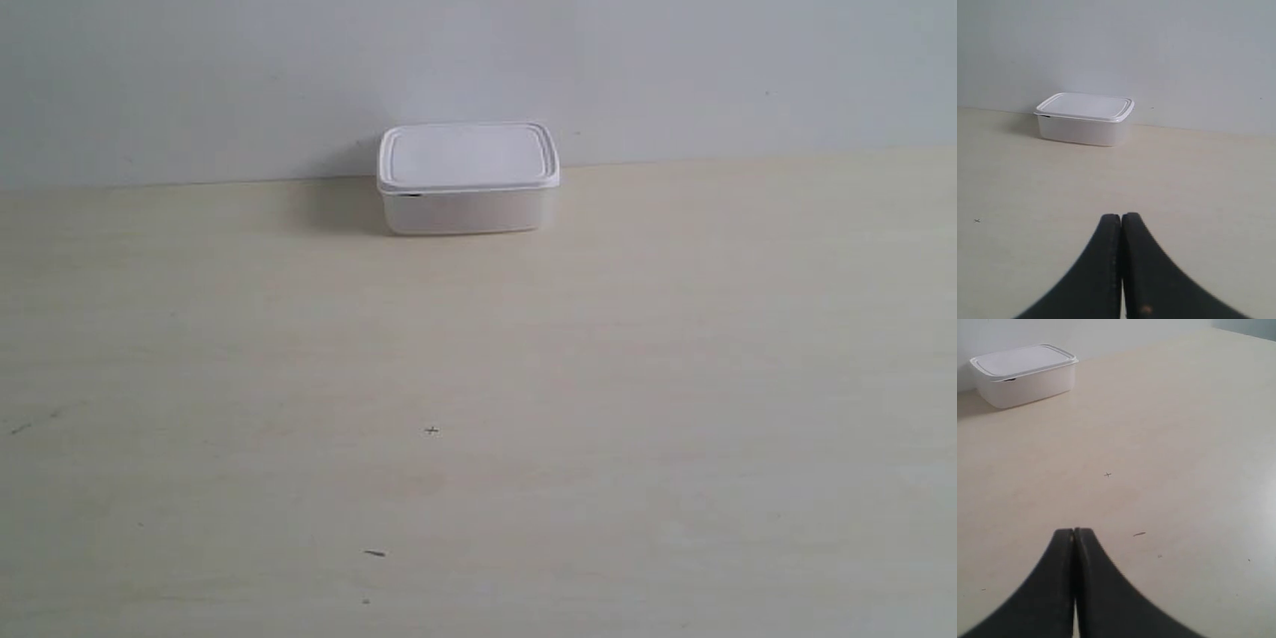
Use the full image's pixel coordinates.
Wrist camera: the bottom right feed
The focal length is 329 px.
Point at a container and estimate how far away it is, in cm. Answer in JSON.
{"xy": [1025, 375], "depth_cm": 58.0}
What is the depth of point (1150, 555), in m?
0.328
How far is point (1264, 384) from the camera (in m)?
0.650
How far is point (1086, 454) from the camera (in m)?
0.474
